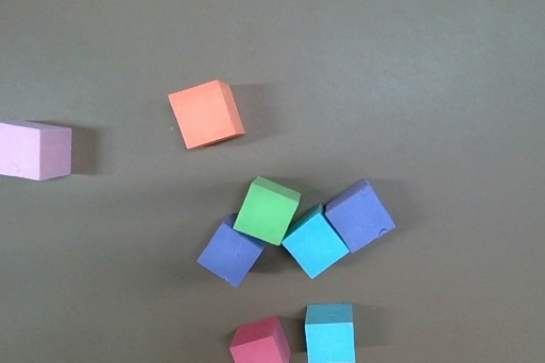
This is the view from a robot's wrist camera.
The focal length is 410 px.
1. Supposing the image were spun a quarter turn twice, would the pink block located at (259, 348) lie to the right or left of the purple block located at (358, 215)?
right
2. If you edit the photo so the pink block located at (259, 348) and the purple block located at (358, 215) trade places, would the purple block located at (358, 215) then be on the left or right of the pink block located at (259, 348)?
left
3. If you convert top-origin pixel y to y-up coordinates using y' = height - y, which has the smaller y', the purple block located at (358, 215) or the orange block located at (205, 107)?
the purple block
